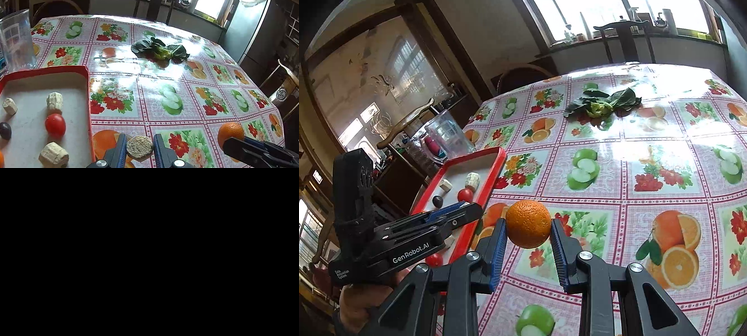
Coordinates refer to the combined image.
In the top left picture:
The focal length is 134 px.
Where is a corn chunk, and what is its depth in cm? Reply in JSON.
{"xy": [139, 148], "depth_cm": 11.0}
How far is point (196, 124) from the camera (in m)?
0.239
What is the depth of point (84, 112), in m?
0.201
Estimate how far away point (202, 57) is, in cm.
42.5
